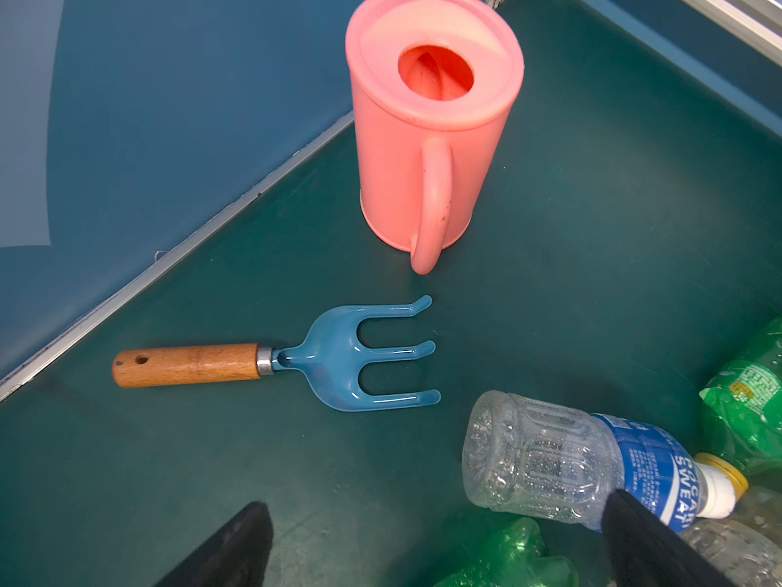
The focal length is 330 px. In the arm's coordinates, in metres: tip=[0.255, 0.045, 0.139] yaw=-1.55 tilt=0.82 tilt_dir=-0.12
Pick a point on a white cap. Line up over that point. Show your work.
White cap: at (719, 490)
Spot straight below the gripper: (396, 479)
Offset right in the image ≈ 0.193 m
Offset up in the image ≈ -0.006 m
Image right, in the arm's axes = (cos(yaw), sin(yaw)) = (cos(-1.55), sin(-1.55)) = (0.021, -1.000)
Image up, in the arm's axes = (-sin(yaw), cos(yaw)) = (1.000, 0.021)
Move = offset right * image right + offset up * image up = 0.193 * (0.021, -1.000) + (-0.006) * (1.000, 0.021) = (-0.002, -0.193) m
Goal = tip + move = (0.255, 0.045) + (-0.002, -0.193) = (0.253, -0.148) m
Distance to move = sqrt((-0.002)^2 + (-0.193)^2) = 0.193 m
Already lined up (within 0.02 m)? 0.193 >= 0.02, so no
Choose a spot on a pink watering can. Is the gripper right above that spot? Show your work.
Pink watering can: at (433, 54)
Spot straight below the gripper: (396, 479)
Offset right in the image ≈ 0.006 m
Offset up in the image ≈ 0.205 m
Image right, in the arm's axes = (cos(yaw), sin(yaw)) = (cos(-1.55), sin(-1.55)) = (0.021, -1.000)
Image up, in the arm's axes = (-sin(yaw), cos(yaw)) = (1.000, 0.021)
Move = offset right * image right + offset up * image up = 0.006 * (0.021, -1.000) + 0.205 * (1.000, 0.021) = (0.205, -0.002) m
Goal = tip + move = (0.255, 0.045) + (0.205, -0.002) = (0.460, 0.043) m
Distance to move = sqrt(0.205^2 + (-0.002)^2) = 0.205 m
Lined up (within 0.02 m)? 0.205 >= 0.02, so no
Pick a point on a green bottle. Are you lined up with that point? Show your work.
Green bottle: at (511, 563)
Spot straight below the gripper: (396, 479)
Offset right in the image ≈ 0.060 m
Offset up in the image ≈ -0.037 m
Image right, in the arm's axes = (cos(yaw), sin(yaw)) = (cos(-1.55), sin(-1.55)) = (0.021, -1.000)
Image up, in the arm's axes = (-sin(yaw), cos(yaw)) = (1.000, 0.021)
Move = offset right * image right + offset up * image up = 0.060 * (0.021, -1.000) + (-0.037) * (1.000, 0.021) = (-0.036, -0.061) m
Goal = tip + move = (0.255, 0.045) + (-0.036, -0.061) = (0.219, -0.016) m
Distance to move = sqrt((-0.036)^2 + (-0.061)^2) = 0.071 m
Lined up (within 0.02 m)? 0.071 >= 0.02, so no
